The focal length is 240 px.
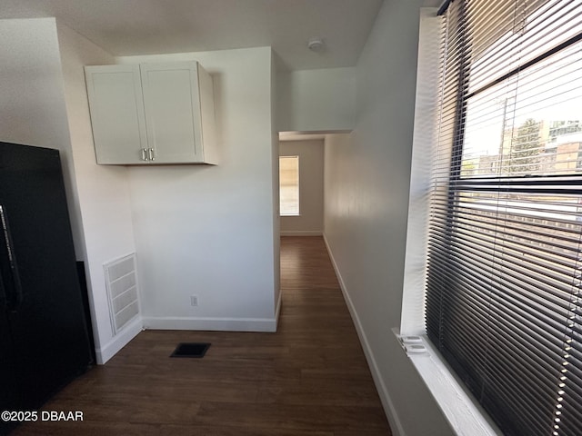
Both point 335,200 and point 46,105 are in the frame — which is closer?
point 46,105

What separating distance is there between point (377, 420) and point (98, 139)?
10.0ft

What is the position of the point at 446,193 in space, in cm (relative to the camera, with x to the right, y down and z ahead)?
(75, -12, 114)

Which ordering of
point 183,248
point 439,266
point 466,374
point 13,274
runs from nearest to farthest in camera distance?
point 466,374, point 439,266, point 13,274, point 183,248

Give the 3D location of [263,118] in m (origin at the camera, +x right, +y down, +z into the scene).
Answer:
(-0.27, -0.96, 2.27)

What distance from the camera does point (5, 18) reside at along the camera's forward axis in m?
1.72

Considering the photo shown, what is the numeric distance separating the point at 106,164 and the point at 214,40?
1.46 metres

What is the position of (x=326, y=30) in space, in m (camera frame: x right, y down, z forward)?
(0.29, -1.53, 1.93)

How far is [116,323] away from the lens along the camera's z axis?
2277 millimetres

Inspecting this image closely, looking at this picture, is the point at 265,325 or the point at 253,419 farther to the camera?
the point at 265,325

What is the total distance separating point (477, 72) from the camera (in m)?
0.92

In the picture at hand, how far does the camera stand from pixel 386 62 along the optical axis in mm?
1624

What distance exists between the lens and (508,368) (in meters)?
0.79

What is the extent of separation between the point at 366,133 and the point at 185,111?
5.18 feet

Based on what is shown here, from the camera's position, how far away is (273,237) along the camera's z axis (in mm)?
2463

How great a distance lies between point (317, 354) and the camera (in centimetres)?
219

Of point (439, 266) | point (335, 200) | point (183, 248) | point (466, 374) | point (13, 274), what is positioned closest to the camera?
point (466, 374)

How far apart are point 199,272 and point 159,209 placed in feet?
2.54

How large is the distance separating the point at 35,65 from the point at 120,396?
8.42 feet

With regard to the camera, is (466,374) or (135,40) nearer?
(466,374)

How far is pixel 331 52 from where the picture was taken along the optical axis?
7.50ft

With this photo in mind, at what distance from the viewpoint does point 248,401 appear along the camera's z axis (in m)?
1.74

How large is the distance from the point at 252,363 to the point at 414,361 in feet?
4.79
